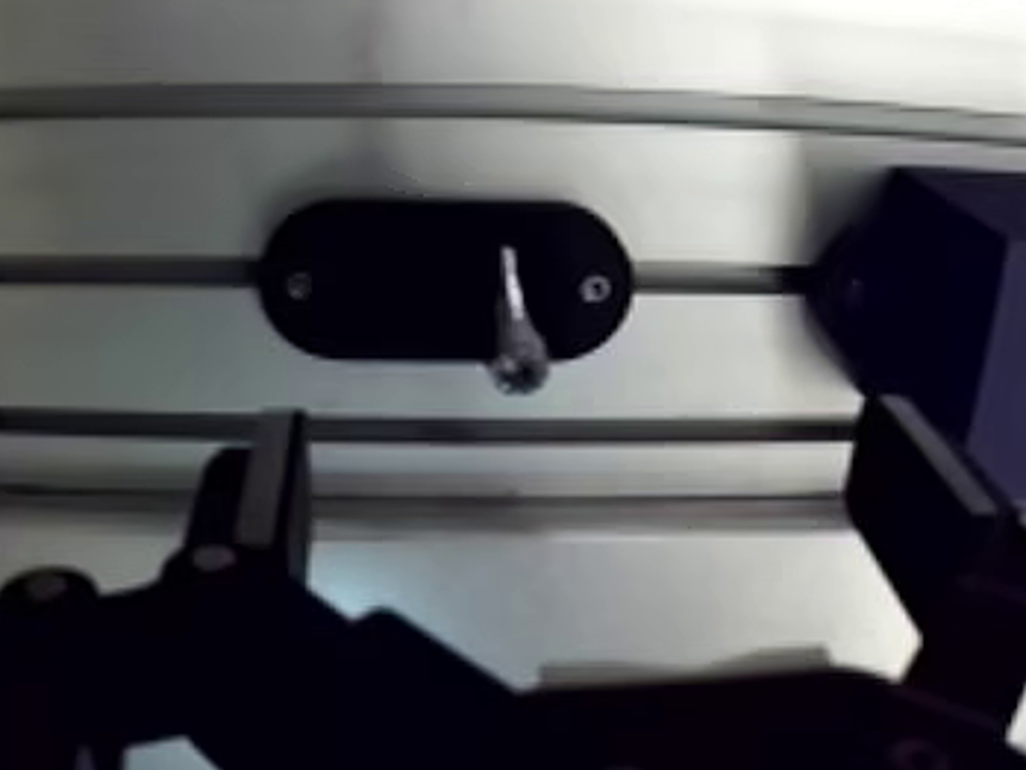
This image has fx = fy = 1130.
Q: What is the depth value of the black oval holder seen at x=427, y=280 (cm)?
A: 30.5 centimeters
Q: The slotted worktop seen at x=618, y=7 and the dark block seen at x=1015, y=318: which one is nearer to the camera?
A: the dark block
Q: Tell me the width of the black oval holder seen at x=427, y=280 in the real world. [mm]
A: 43 millimeters
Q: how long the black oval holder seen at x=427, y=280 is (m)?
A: 0.105 meters
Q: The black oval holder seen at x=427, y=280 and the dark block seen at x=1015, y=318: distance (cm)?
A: 15.6 centimeters
